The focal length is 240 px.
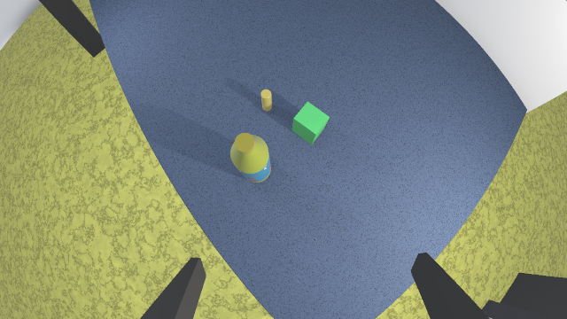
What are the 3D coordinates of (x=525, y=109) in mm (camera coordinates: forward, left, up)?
(631, -989, 204)

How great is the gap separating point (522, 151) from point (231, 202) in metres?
2.48

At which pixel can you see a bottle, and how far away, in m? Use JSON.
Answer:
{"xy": [252, 158], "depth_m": 0.388}

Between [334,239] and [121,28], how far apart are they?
0.97 meters

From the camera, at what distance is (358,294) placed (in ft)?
1.62

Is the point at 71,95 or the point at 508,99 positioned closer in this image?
the point at 508,99

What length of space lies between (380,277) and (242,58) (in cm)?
66.9

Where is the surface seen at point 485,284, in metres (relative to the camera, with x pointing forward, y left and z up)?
(1.222, -1.530, -0.947)

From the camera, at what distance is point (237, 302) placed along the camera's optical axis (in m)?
1.22

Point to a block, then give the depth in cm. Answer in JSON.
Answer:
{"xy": [309, 122], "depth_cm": 50.5}

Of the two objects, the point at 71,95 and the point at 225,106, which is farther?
the point at 71,95

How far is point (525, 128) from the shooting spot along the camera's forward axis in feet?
5.01

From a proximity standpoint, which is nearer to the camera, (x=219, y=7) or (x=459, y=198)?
(x=459, y=198)

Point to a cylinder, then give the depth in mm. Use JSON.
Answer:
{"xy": [266, 99], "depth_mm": 529}

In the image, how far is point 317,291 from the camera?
1.628 ft

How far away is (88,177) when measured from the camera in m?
1.35

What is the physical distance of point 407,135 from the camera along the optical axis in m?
0.58

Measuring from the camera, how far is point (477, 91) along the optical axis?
63.1 centimetres

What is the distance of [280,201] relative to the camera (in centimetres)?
54.2

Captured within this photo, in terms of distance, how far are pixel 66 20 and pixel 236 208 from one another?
6.570ft
